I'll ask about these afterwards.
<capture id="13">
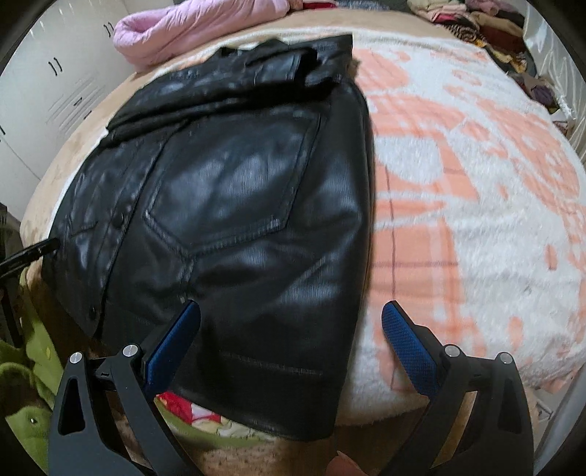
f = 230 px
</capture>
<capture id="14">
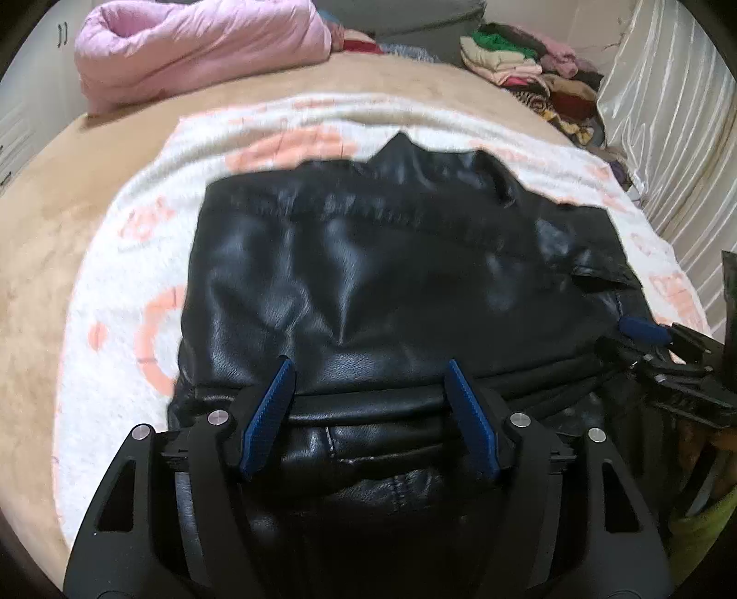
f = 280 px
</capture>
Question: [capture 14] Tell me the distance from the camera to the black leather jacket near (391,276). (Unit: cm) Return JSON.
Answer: {"answer_cm": 14.7}

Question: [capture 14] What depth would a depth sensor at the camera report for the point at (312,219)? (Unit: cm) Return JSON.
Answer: {"answer_cm": 16.0}

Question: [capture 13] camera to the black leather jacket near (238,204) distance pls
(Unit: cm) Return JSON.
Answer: {"answer_cm": 15.7}

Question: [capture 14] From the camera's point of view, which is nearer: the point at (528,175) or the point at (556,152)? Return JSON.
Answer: {"answer": "point at (528,175)"}

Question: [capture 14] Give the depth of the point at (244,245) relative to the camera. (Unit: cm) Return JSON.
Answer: {"answer_cm": 14.6}

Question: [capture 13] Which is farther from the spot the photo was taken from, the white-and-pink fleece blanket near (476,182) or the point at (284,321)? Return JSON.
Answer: {"answer": "white-and-pink fleece blanket near (476,182)"}

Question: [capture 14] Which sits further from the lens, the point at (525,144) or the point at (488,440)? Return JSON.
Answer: {"answer": "point at (525,144)"}

